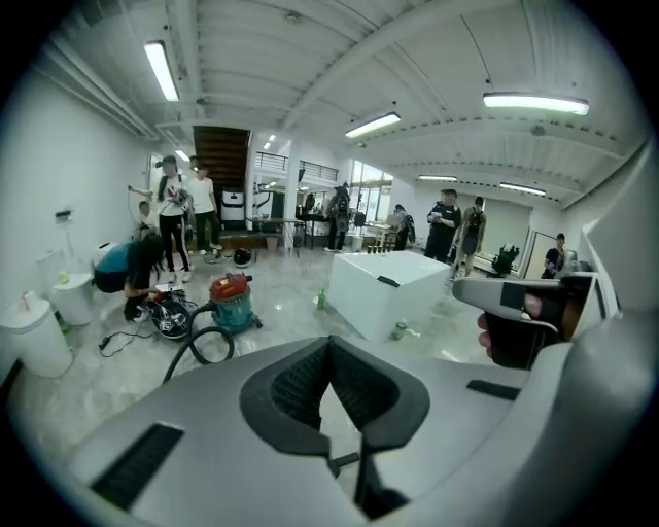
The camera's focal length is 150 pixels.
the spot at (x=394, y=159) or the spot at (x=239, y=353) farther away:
the spot at (x=394, y=159)
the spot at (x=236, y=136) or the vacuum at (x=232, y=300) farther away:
the spot at (x=236, y=136)
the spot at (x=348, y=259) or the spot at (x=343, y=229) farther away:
the spot at (x=343, y=229)
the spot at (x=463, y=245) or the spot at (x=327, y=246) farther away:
the spot at (x=327, y=246)
